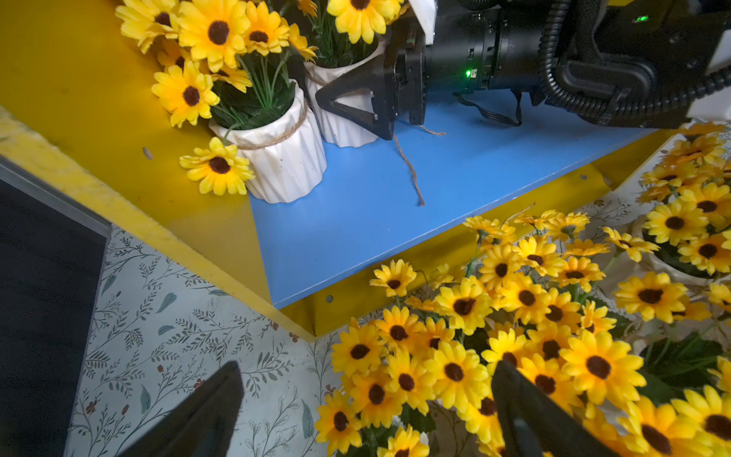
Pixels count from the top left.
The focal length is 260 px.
Does reaching the inner pot at pixel x=343, y=126 mean moving the hand left or right? -> left
how far ahead along the gripper direction is the inner pot at pixel x=343, y=126
(Unit: cm) A rough figure will do. Digits only. -> 23
Does the hand's line of travel pass the blue board at pixel x=375, y=221 at a distance of 0.9 centimeters or less? -> No
How far forward must the end effector still travel before its fingertips come level with the blue board at pixel x=375, y=221? (Unit: cm) A rough figure will do. Digits only. -> 16
How far above or below the gripper's pointing line is the inner pot at pixel x=343, y=126 in the wrist camera image? (Unit: cm) A rough figure will do. Digits only. Positive means down. -> -6
